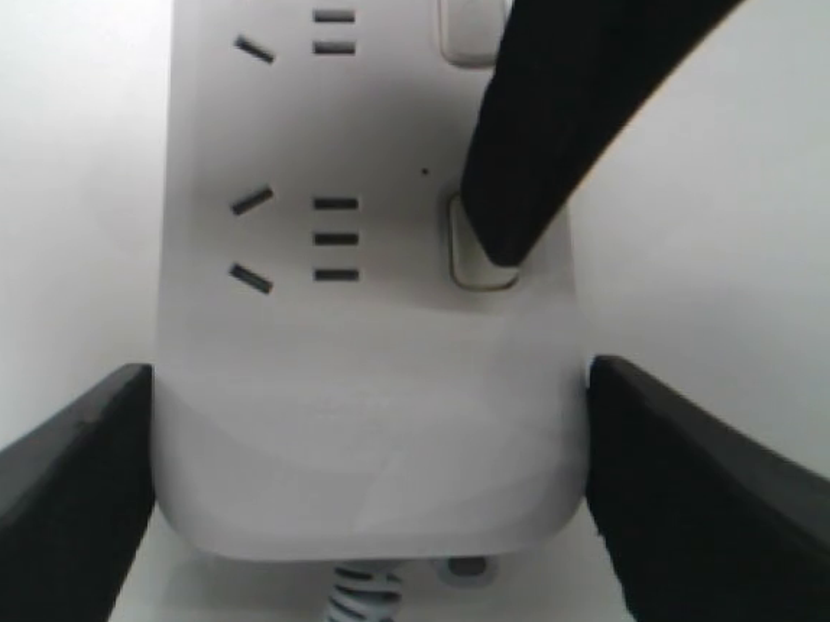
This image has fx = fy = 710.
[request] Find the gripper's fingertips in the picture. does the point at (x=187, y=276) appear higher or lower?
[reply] higher
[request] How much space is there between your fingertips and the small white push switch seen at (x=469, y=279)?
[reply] approximately 3.3 cm
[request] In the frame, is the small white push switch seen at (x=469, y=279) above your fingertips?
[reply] yes
